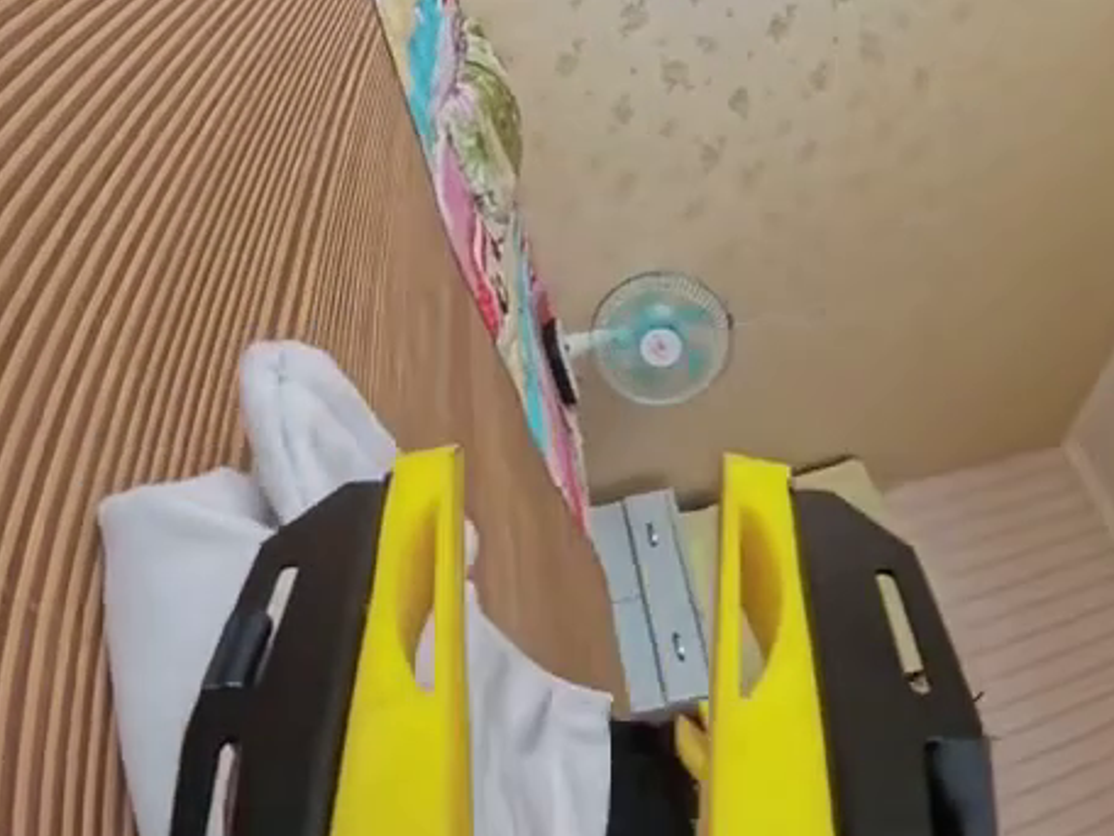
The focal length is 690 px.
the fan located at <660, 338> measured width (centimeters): 39.6
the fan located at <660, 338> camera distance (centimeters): 191.5
